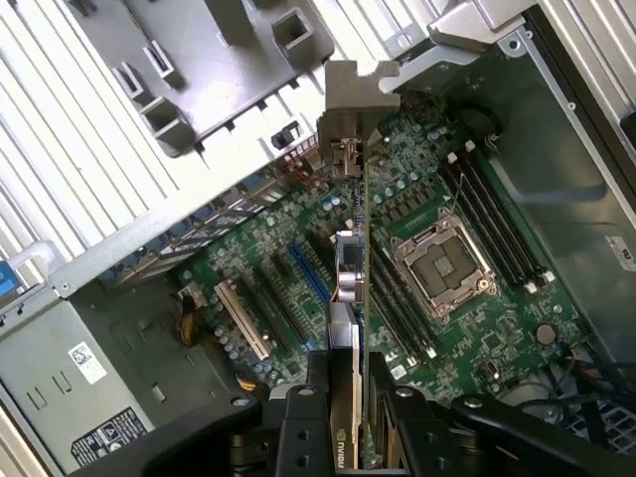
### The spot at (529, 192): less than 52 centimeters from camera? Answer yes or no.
yes

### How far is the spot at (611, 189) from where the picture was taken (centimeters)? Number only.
23.7

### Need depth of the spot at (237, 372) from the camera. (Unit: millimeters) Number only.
374

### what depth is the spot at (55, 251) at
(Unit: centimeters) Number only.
27.5

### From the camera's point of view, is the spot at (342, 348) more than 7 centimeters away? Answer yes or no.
yes

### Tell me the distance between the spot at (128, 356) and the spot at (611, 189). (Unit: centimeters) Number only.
33.2

